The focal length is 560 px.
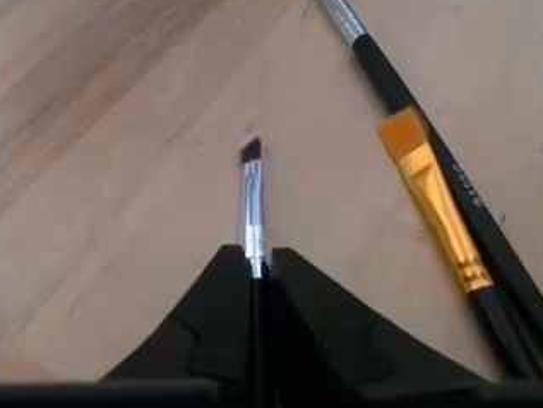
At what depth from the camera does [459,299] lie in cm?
9.4

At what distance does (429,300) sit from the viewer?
0.307 feet

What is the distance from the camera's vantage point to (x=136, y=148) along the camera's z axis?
10.1 centimetres

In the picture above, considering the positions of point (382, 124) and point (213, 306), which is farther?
point (382, 124)

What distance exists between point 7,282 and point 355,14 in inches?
3.51

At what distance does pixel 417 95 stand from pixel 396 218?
2.8 centimetres

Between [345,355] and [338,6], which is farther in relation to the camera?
[338,6]

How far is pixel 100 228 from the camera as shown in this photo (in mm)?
93

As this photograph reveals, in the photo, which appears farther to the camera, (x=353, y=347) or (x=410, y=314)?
(x=410, y=314)

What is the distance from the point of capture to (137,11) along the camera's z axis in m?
0.118

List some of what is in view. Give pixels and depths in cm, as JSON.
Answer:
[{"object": "thin brush", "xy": [254, 203], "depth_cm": 9.9}]

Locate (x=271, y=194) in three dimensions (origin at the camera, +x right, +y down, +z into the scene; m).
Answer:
(0.000, -0.002, 0.100)

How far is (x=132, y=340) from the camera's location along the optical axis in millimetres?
85

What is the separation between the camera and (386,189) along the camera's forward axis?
10.3 cm

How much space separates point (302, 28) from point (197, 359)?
0.263 feet

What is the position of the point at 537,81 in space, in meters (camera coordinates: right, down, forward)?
(0.053, -0.025, 0.116)

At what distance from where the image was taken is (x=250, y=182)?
0.101 metres

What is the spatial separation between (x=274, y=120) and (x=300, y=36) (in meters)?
0.023
